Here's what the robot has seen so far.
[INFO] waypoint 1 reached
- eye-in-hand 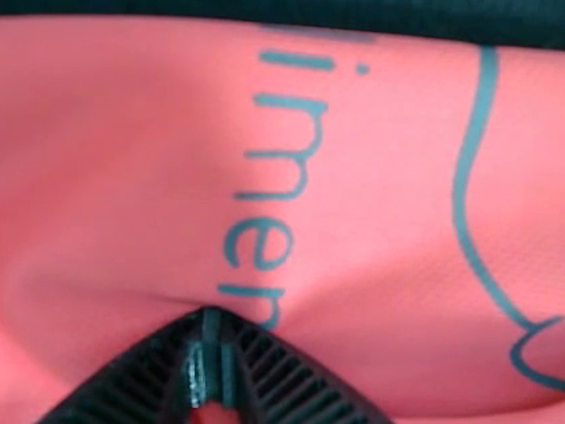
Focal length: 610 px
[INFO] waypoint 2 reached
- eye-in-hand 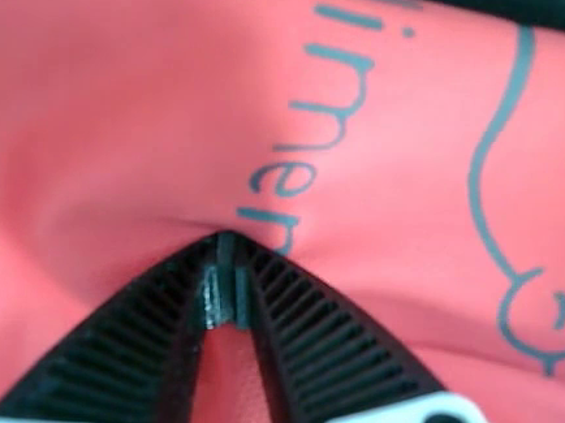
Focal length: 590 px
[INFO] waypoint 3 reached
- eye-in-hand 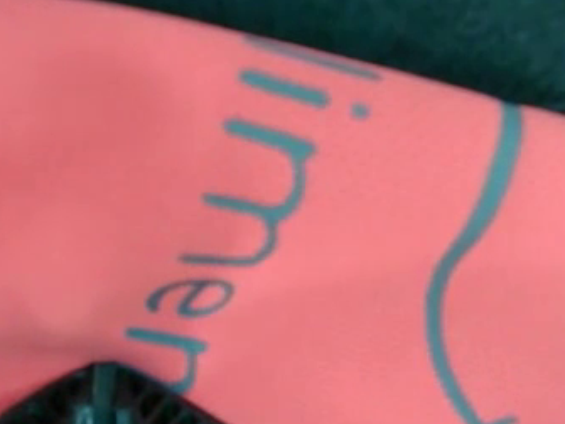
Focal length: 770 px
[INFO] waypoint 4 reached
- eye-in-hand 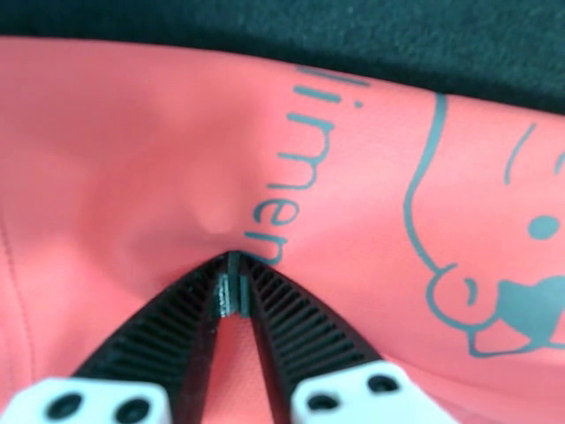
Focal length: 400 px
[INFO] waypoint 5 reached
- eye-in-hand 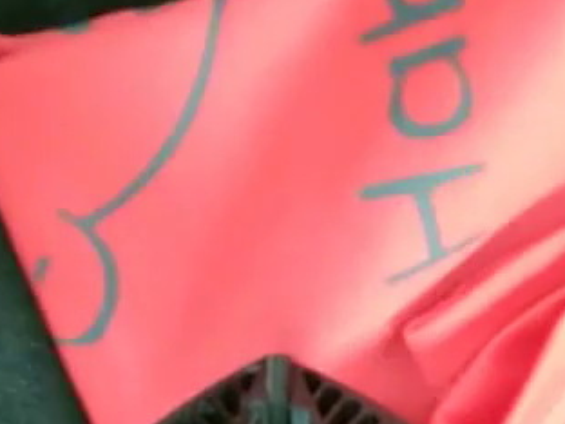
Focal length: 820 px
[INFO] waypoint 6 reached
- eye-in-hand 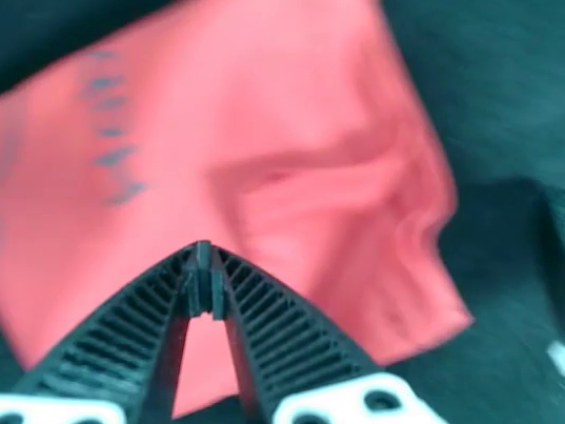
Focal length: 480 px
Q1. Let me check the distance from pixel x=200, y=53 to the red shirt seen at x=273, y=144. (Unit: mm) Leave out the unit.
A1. 46

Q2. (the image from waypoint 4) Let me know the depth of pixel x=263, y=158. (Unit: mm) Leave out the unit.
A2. 115

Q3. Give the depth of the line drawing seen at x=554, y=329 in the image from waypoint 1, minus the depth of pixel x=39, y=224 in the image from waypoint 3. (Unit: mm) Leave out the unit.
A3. 22

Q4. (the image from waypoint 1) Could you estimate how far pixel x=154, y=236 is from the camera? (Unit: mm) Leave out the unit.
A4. 124

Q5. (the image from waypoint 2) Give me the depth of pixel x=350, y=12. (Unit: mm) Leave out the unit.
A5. 114

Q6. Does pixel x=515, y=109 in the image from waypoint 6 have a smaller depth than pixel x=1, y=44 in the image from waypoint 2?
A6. No.

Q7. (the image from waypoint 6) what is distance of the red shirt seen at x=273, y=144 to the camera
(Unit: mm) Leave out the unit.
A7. 193

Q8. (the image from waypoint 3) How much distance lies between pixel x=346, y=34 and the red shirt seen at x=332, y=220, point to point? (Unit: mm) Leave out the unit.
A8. 28

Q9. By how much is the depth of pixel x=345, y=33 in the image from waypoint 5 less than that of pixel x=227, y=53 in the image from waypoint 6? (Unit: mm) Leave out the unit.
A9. 25

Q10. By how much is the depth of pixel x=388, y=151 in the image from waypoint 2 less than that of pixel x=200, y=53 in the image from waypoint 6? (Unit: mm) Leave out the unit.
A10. 61

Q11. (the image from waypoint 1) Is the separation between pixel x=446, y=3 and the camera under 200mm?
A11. Yes.

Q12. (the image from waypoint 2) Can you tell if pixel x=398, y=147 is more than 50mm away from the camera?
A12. Yes.

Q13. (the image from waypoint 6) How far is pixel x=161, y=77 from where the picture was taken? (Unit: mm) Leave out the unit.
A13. 187

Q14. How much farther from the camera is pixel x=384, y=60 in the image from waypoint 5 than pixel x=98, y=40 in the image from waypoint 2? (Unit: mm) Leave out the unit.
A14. 45

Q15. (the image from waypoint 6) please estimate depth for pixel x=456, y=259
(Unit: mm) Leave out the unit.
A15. 211

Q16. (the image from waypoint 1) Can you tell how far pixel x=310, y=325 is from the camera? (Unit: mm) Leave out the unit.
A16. 132

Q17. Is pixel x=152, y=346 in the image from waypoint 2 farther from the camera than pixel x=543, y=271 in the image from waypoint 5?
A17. No.

